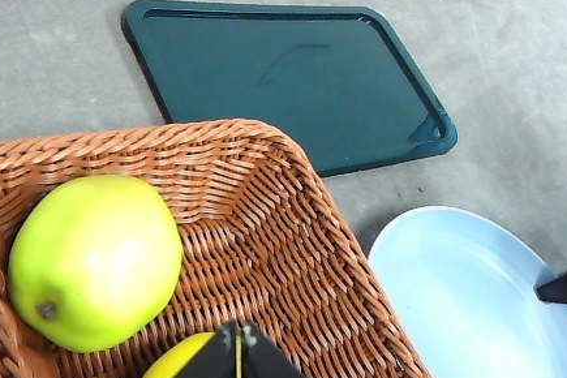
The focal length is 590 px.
The three-part move needed to put the fingertips on the tray at pixel [288, 78] is 0.039 m right, 0.013 m up and 0.367 m forward.
Among the basket at pixel [269, 157] and the plate at pixel [464, 339], the end effector's fingertips are closer to the basket.
